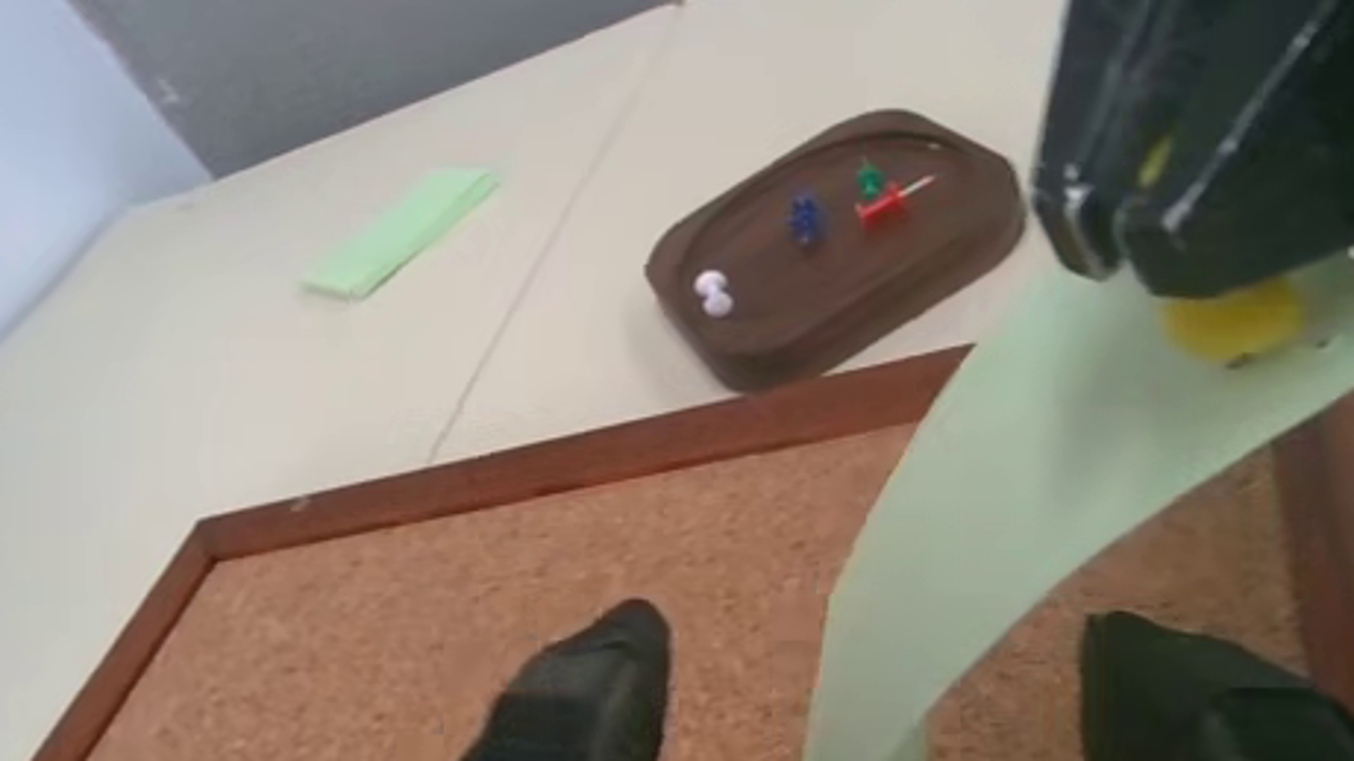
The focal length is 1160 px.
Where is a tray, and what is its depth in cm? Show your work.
Pixel: (847, 248)
Edges: (686, 338), (988, 150)
Span in pixels = sqrt((988 - 686)**2 + (338 - 150)**2) = 356 px
Real span ~ 9.0 cm
Distance from the camera = focal length * real span / span in pixels = 1160 * 9.0 / 356 = 29.3 cm
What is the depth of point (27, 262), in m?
0.76
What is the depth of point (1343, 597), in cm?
15.7
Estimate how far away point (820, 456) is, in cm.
22.9
